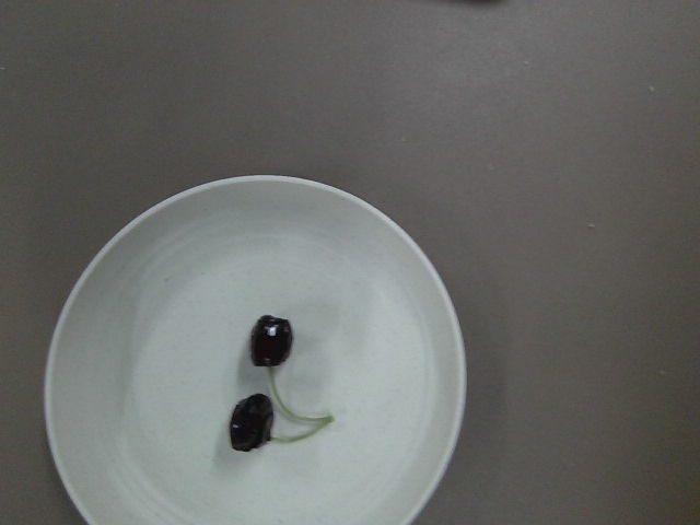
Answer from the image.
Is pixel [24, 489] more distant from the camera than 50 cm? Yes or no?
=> no
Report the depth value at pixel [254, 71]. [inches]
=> 11.3 in
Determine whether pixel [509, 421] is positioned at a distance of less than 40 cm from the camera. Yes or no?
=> yes
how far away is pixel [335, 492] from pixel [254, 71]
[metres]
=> 0.233 m
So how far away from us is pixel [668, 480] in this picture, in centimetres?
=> 27.7 cm
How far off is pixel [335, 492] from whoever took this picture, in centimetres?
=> 25.7 cm
